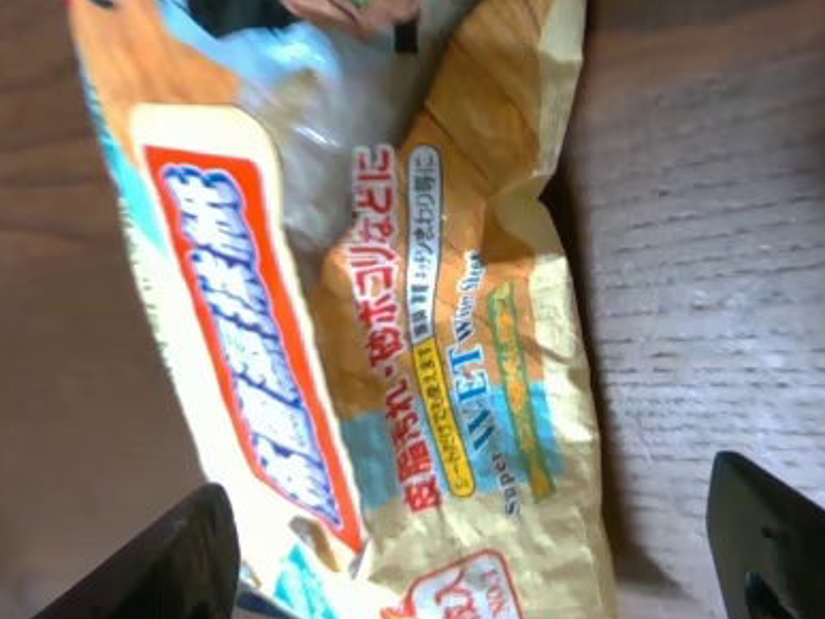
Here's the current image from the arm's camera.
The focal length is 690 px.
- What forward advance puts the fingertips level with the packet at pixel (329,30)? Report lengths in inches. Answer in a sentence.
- Along the tool axis, the packet at pixel (329,30) sits beyond the tool tip by 1.3 inches.
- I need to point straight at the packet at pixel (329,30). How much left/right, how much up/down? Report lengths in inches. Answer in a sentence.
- To point right at the packet at pixel (329,30), I need to shift 0.7 inches left and 2.4 inches up.
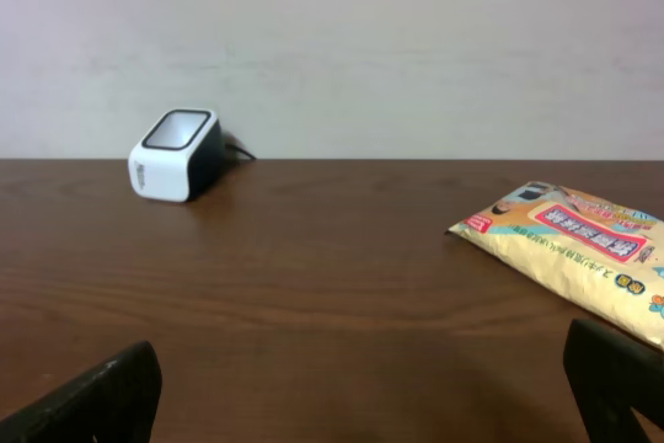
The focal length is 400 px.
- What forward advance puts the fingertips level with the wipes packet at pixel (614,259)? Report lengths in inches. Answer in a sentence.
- Along the tool axis, the wipes packet at pixel (614,259) sits beyond the tool tip by 8.4 inches.
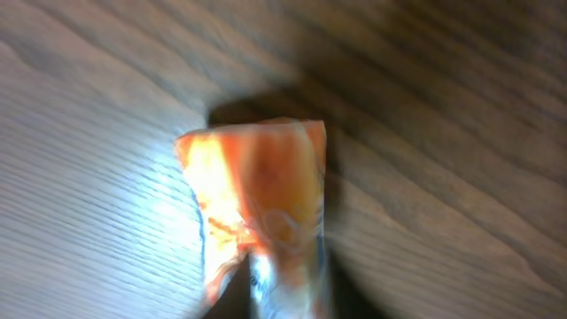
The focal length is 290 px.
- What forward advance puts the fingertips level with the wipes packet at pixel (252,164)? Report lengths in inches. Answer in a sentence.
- Along the tool axis, the wipes packet at pixel (252,164) sits beyond the tool tip by 0.7 inches.
